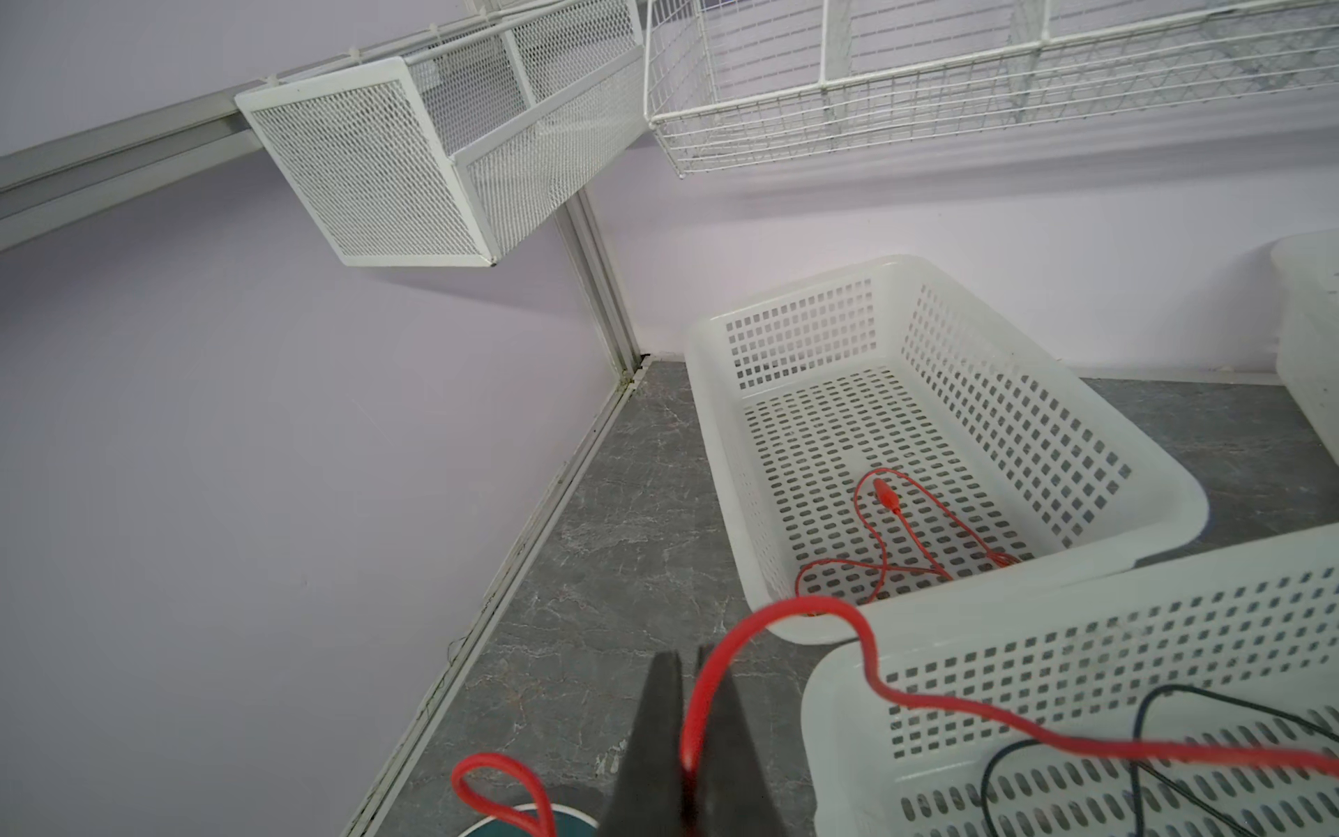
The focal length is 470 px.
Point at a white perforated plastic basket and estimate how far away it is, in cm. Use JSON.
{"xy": [867, 370], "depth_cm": 53.8}
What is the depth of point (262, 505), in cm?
33.2
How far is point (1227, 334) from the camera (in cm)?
43.4
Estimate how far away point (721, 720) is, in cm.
7.4
